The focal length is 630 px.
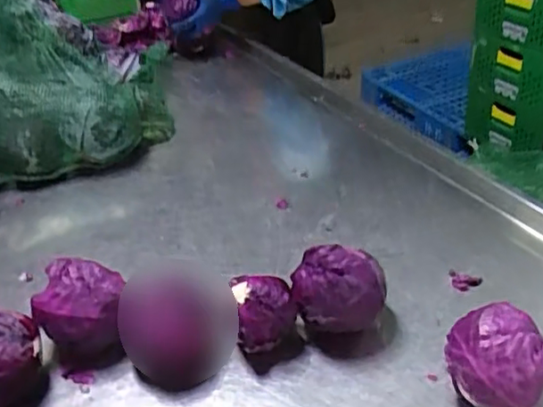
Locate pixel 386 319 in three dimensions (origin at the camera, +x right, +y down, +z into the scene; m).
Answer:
(0.153, 0.154, 0.832)

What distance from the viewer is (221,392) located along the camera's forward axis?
744mm

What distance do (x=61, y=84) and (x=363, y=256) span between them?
2.155 feet

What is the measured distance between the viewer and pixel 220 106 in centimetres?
137.4

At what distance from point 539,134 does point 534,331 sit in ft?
5.097

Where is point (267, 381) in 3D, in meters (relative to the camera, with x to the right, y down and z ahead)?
(-0.005, 0.213, 0.753)

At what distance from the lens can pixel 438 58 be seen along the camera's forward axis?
2.517m

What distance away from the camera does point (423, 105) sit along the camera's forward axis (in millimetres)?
2489

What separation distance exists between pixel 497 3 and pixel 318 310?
1.609 m

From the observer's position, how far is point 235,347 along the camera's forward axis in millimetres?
769

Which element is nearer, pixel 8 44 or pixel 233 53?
pixel 8 44

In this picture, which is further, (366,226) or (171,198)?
(171,198)

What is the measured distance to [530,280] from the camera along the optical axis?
859 mm

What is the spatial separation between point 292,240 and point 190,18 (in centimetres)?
75.5

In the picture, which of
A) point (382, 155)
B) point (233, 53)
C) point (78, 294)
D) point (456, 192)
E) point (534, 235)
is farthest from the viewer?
point (233, 53)

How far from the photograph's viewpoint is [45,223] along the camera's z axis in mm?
1154

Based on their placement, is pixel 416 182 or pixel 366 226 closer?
pixel 366 226

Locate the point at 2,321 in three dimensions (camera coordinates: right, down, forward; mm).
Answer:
(-306, 135, 734)

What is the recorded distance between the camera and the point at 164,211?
1053 mm

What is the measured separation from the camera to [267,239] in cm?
97.3

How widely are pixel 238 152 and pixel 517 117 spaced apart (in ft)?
4.249

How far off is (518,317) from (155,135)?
0.789 m

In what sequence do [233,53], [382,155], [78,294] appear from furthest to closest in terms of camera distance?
[233,53], [382,155], [78,294]
